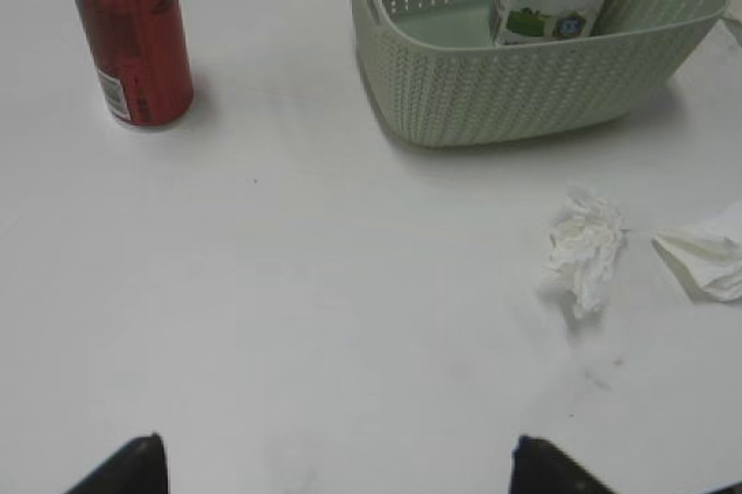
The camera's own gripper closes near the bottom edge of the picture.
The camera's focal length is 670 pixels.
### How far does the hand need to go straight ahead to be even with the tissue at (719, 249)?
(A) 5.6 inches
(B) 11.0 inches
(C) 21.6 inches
B

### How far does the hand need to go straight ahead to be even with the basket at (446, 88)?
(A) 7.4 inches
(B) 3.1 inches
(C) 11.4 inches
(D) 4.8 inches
C

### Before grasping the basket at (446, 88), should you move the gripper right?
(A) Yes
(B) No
A

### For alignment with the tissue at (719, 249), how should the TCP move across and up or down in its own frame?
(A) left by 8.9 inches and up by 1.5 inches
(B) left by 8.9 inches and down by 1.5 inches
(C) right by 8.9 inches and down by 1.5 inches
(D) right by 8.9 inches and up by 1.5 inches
C

